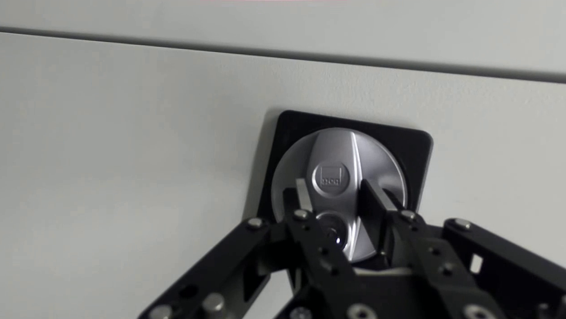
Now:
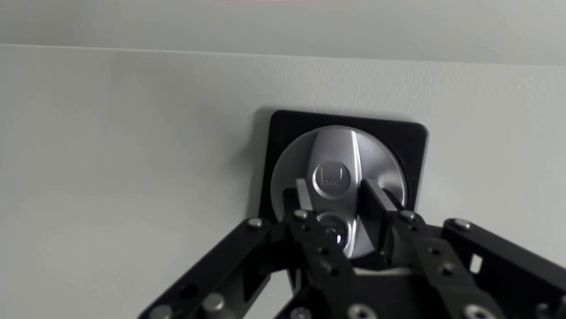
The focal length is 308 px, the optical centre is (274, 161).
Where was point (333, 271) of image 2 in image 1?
on the gripper
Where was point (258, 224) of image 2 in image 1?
on the gripper
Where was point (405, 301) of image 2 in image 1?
on the gripper
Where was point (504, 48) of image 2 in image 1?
out of view
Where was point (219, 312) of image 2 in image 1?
on the gripper
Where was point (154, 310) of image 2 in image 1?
on the gripper
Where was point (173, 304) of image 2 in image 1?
on the gripper
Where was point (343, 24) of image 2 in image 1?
out of view
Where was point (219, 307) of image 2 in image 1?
on the gripper
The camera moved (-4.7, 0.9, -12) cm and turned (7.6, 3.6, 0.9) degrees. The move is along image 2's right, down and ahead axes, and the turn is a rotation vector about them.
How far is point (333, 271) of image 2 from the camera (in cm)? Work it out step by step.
Match in image 1: it moves with the camera, so can't triangulate
Depth by eye ~ 8.9 cm
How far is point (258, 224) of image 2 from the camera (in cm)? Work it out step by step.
Match in image 1: it moves with the camera, so can't triangulate
Depth by eye ~ 12.1 cm
